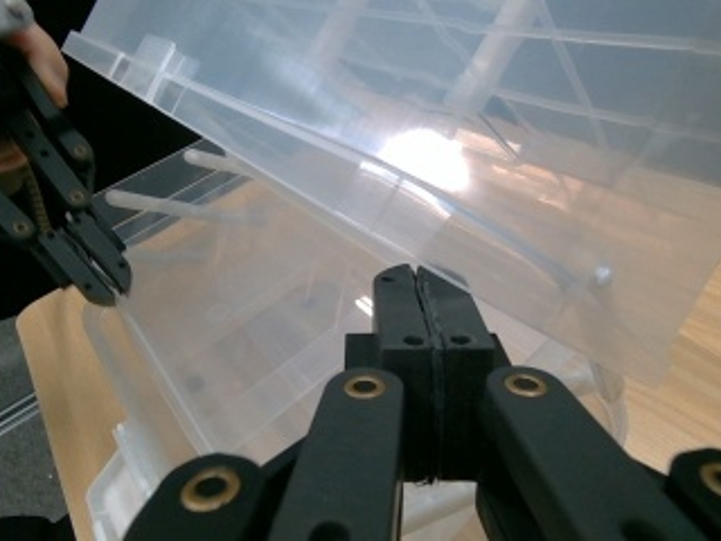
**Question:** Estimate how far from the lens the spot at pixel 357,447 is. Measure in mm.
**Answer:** about 56mm

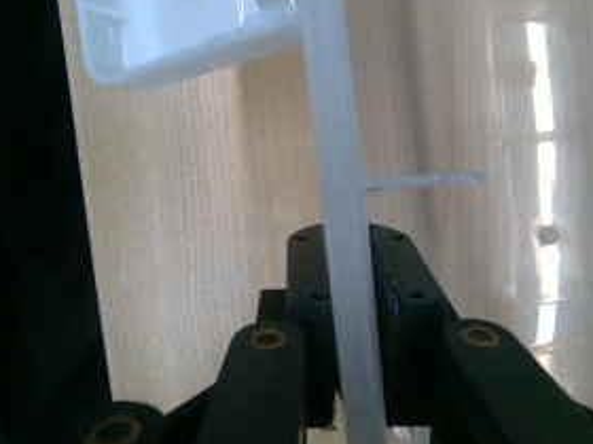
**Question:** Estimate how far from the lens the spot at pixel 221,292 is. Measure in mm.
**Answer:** about 161mm

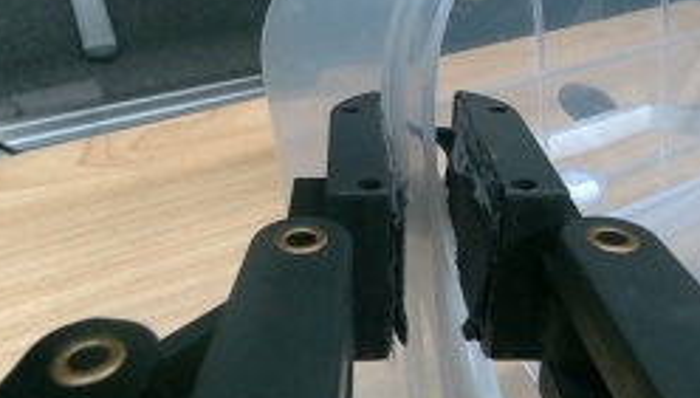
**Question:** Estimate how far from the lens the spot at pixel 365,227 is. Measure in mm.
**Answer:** about 84mm

